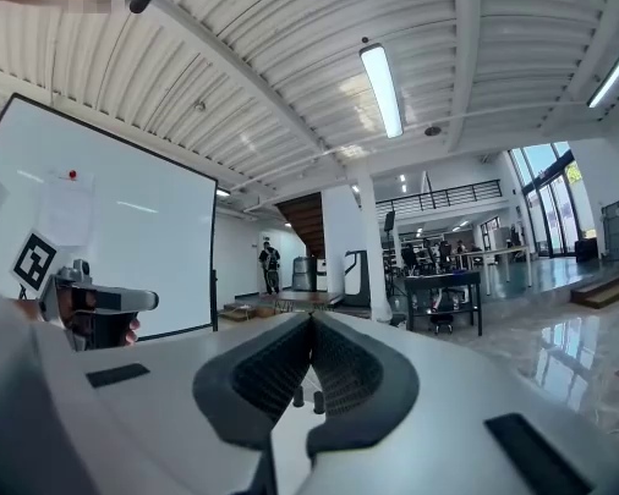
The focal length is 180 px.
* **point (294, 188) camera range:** 3.791 m
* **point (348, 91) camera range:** 1.547 m
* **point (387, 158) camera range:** 2.841 m
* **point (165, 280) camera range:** 0.818 m
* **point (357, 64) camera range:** 1.200 m
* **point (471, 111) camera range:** 1.579 m
